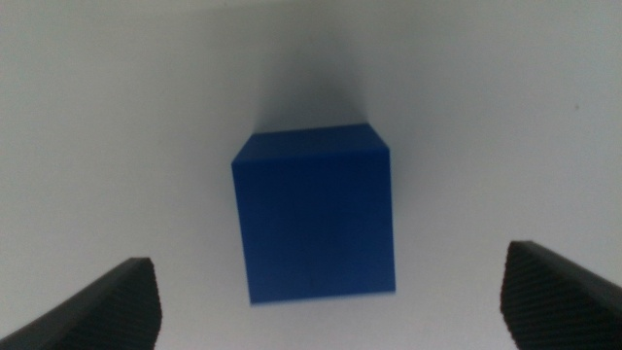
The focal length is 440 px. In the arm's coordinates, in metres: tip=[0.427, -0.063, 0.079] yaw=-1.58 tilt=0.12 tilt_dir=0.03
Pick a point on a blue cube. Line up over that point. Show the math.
Blue cube: at (315, 219)
Spot straight below the gripper: (327, 246)
Error right in the picture ≈ -0.003 m
Error up in the picture ≈ 0.009 m
Picture right, in the arm's axes = (cos(yaw), sin(yaw)) = (cos(-1.58), sin(-1.58)) = (-0.009, -1.000)
Picture up, in the arm's axes = (-sin(yaw), cos(yaw)) = (1.000, -0.009)
Move = error right × picture right + error up × picture up = -0.003 × (-0.009, -1.000) + 0.009 × (1.000, -0.009) = (0.009, 0.003) m
Goal = tip + move = (0.427, -0.063) + (0.009, 0.003) = (0.436, -0.060) m
Length of the move = √(0.009² + 0.003²) = 0.009 m
Lined up before the move (within 0.02 m)? 0.009 < 0.02, so yes
